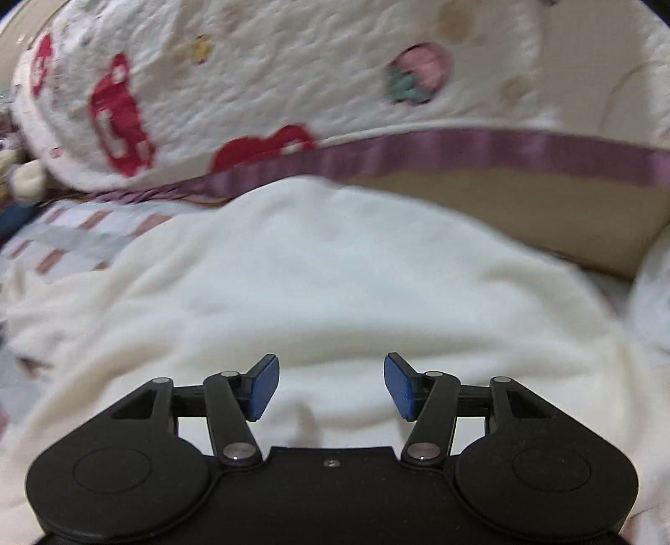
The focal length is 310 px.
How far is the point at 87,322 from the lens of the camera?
233 millimetres

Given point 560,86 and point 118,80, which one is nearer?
point 560,86

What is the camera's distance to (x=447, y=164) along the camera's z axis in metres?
0.30

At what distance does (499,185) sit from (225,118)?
0.36 m

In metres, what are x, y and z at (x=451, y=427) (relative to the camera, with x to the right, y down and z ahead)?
(0.028, 0.033, 0.065)

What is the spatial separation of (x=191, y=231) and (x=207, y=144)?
0.20 metres

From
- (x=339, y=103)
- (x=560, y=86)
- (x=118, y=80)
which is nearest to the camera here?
(x=560, y=86)

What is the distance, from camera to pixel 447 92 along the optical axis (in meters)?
0.26

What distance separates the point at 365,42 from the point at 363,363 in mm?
316

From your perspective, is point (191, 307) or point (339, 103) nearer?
point (191, 307)

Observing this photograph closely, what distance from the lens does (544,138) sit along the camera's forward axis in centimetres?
23.5

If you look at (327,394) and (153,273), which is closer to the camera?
(327,394)

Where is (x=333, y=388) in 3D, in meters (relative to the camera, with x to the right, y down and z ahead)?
(0.001, 0.066, 0.197)

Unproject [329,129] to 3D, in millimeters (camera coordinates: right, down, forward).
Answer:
(-2, -188, 336)

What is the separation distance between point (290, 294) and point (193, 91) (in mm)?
356

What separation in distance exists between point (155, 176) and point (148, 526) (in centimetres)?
59.9

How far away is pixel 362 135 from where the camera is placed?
12.81 inches

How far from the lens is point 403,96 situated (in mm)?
280

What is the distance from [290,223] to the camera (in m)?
0.29

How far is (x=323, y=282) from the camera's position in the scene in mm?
247

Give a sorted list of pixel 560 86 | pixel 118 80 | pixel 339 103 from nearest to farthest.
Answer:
pixel 560 86
pixel 339 103
pixel 118 80

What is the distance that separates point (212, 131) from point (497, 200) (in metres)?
0.39

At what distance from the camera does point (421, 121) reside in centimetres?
29.0
